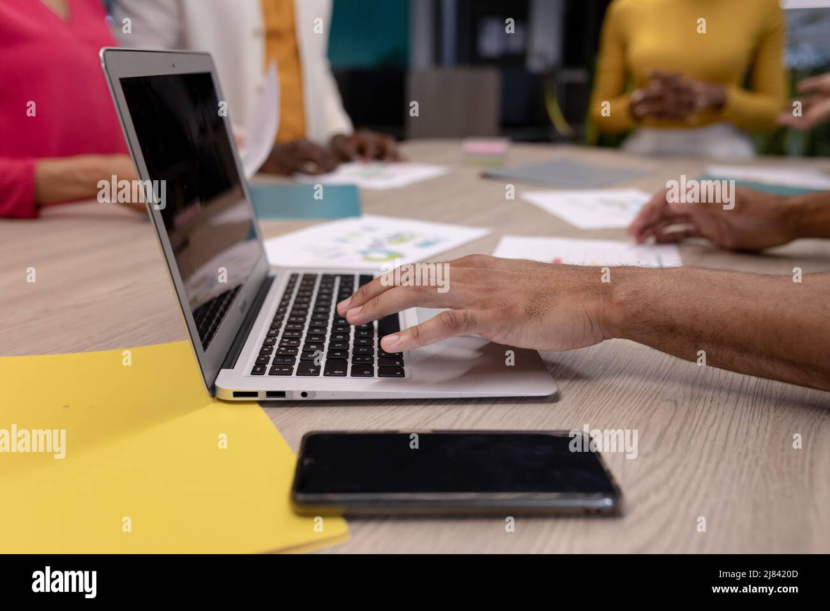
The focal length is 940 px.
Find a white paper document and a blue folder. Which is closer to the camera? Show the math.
White paper document: at (368, 243), depth ≈ 84.6 cm
Blue folder: at (304, 201), depth ≈ 102.0 cm
Compare the depths: 84.6 < 102.0
Closer to the camera: white paper document
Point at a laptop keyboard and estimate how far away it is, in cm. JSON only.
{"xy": [325, 333], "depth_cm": 60.0}
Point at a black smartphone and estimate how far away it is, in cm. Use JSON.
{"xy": [451, 473], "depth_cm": 46.9}
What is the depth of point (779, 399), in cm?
55.5
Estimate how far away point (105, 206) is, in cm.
96.7
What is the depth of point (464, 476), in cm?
46.7
